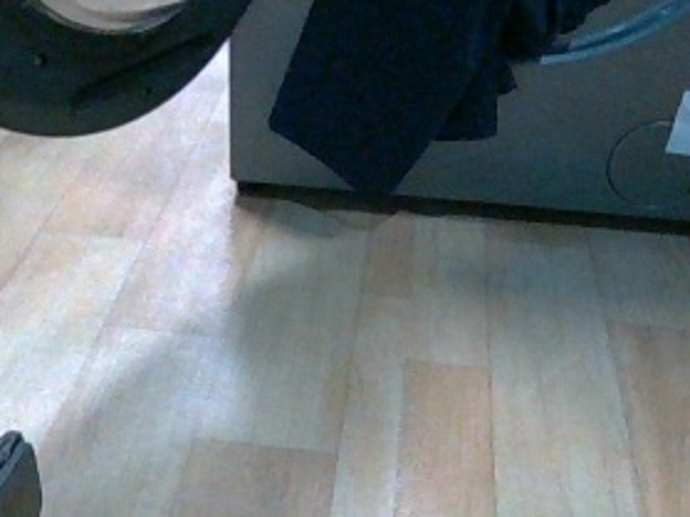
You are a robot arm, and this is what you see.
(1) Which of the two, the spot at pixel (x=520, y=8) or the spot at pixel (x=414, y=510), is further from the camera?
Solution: The spot at pixel (x=520, y=8) is the more distant one.
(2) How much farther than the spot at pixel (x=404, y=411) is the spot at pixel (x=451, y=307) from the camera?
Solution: 0.155 meters more distance.
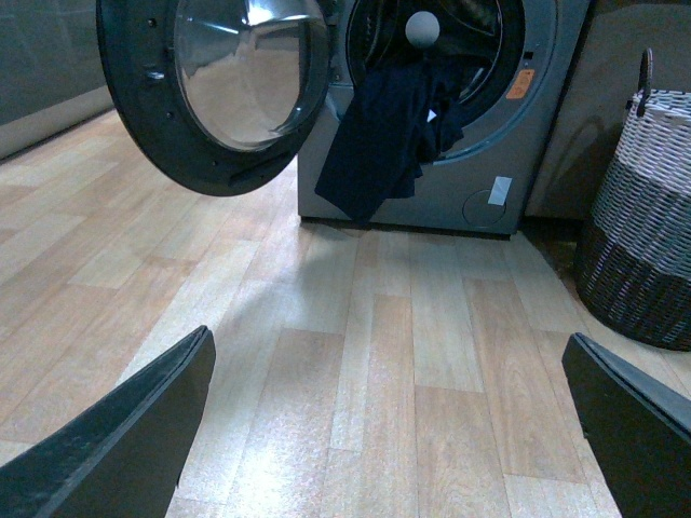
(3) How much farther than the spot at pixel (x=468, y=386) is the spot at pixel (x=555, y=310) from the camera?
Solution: 0.209 meters more distance.
